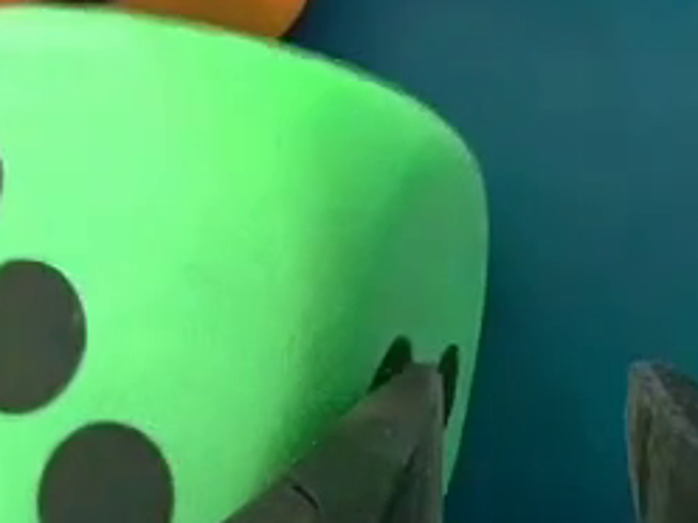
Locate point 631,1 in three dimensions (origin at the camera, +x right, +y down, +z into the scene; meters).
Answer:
(0.056, -0.051, 0.172)

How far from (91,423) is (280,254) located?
0.027 m

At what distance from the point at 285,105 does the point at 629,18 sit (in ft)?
0.323

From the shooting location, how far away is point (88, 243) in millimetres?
103

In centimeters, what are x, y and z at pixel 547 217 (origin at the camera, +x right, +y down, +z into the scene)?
(3.9, -0.8, 17.3)

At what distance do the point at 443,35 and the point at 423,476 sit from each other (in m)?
0.120

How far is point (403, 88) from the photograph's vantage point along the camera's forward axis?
186mm

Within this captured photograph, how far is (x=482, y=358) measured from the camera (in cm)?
17.4

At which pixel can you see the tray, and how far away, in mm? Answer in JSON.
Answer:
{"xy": [631, 186], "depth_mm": 168}

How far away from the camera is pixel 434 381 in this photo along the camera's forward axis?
99 mm

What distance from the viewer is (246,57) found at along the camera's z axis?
104 millimetres

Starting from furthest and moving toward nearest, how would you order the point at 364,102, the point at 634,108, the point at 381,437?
the point at 634,108 → the point at 364,102 → the point at 381,437

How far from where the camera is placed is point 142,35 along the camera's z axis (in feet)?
0.354

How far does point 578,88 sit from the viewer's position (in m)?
0.174

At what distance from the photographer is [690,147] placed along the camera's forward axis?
6.52 inches

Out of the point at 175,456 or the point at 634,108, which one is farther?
the point at 634,108

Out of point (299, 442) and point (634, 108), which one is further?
point (634, 108)

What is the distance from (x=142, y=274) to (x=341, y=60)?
0.102m
